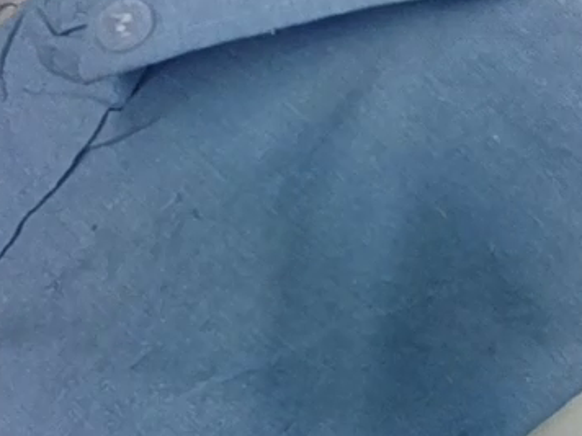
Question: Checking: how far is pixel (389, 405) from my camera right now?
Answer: Estimated at 0.120 m.

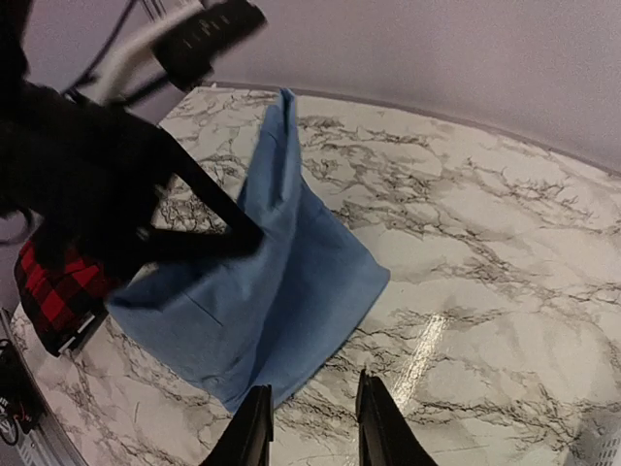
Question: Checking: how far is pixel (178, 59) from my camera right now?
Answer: Estimated at 0.139 m.

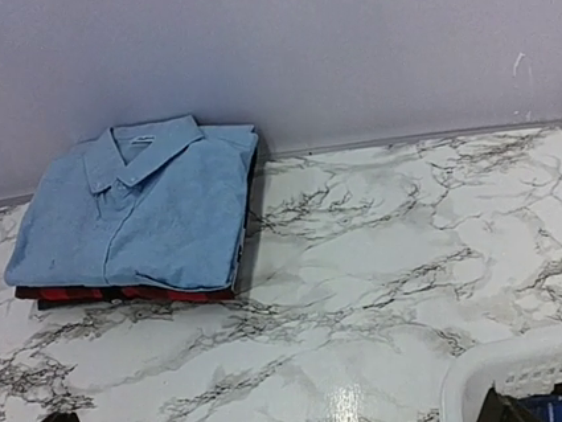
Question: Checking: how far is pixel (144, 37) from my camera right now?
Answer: Estimated at 0.483 m.

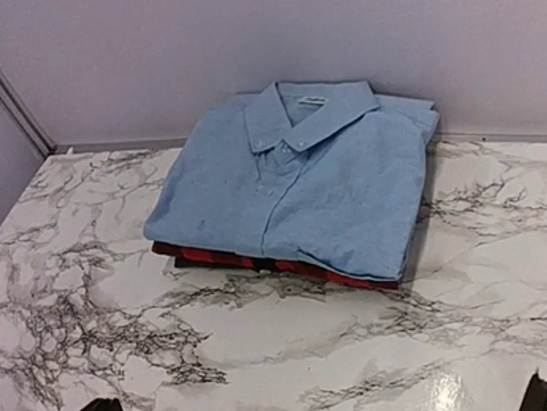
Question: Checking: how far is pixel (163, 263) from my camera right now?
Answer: Estimated at 0.535 m.

